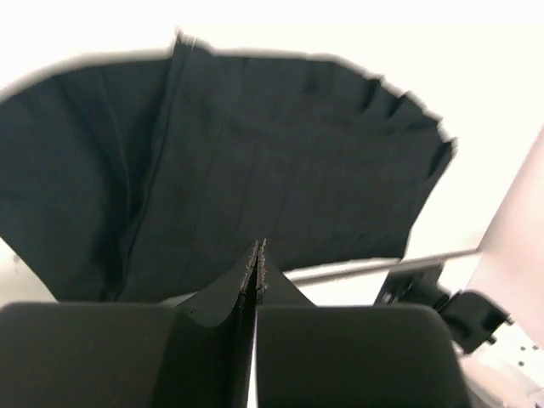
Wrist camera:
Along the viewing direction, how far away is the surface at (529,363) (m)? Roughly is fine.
0.45
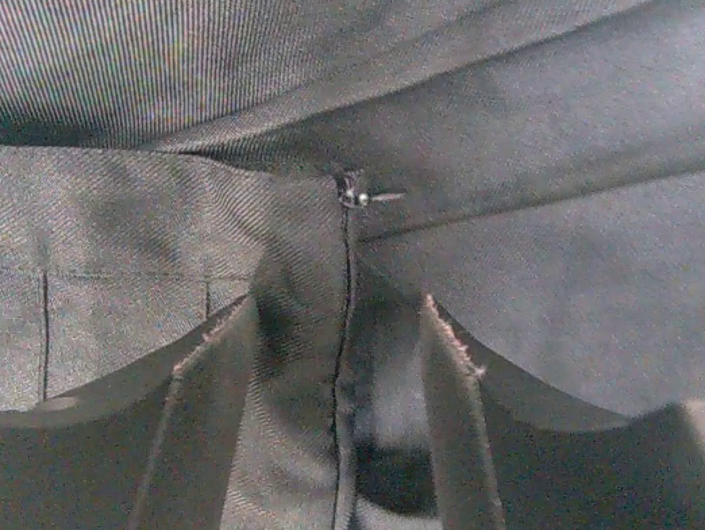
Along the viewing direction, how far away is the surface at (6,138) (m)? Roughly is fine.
0.14
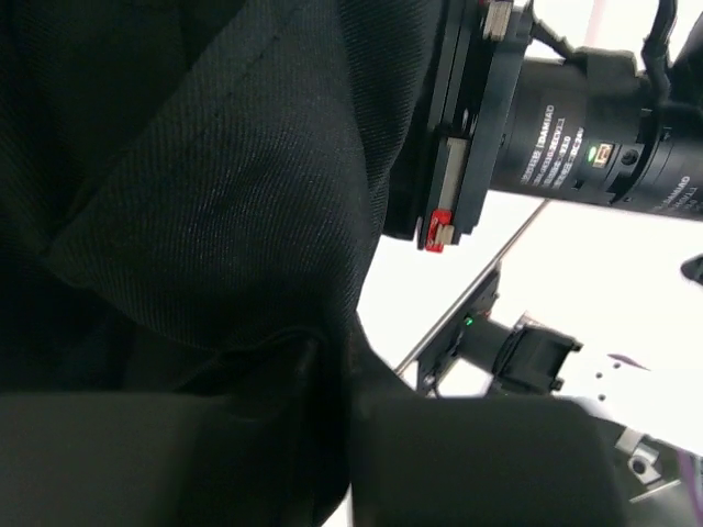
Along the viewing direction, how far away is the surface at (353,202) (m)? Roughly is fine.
0.12
